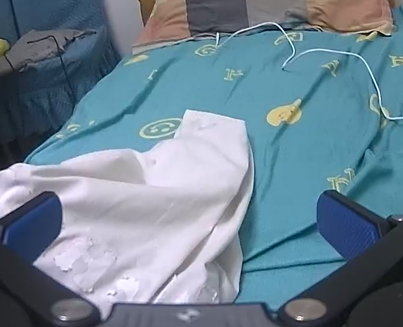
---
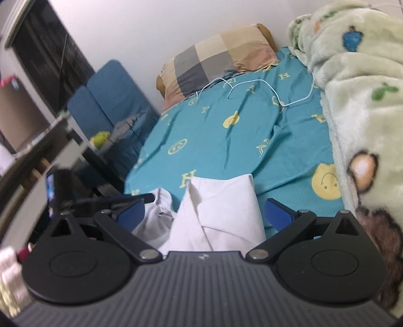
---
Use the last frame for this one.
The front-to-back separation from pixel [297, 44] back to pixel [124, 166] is 634 mm.
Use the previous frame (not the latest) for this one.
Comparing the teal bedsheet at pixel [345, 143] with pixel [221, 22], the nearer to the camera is the teal bedsheet at pixel [345, 143].
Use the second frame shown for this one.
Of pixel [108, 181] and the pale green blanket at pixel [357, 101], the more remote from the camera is pixel [108, 181].
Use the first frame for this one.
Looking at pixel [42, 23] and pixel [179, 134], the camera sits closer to pixel [179, 134].
